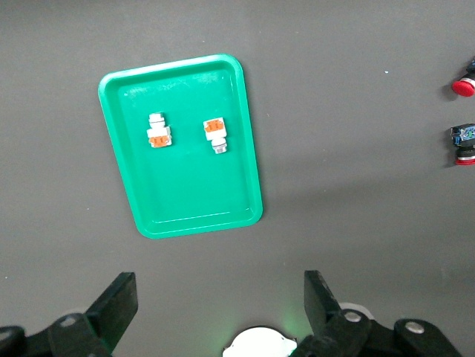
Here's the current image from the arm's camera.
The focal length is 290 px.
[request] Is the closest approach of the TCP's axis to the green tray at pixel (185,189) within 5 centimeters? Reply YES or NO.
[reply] NO
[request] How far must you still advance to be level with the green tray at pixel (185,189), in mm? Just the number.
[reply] 434
